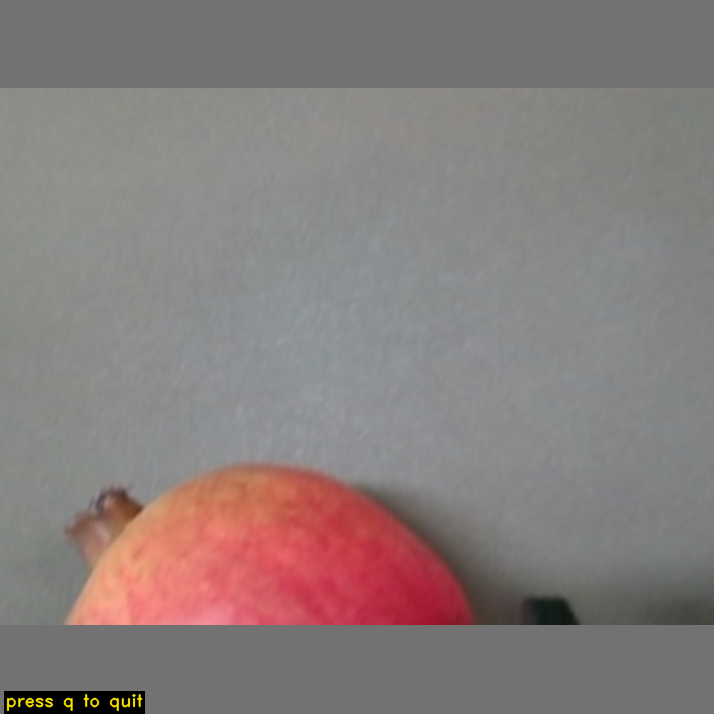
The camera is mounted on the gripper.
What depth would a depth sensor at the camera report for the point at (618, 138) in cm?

21.2 centimeters.

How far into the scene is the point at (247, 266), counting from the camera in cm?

22.7 centimeters.

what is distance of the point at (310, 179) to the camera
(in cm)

22.7 centimeters.

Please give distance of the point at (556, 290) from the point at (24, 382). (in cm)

13.6 centimeters.

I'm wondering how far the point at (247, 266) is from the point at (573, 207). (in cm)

8.0 centimeters.

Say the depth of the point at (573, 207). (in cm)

21.2 centimeters.

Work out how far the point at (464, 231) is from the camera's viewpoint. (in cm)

21.7 centimeters.

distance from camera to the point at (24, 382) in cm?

23.6 centimeters.

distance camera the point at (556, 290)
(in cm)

21.0 centimeters.

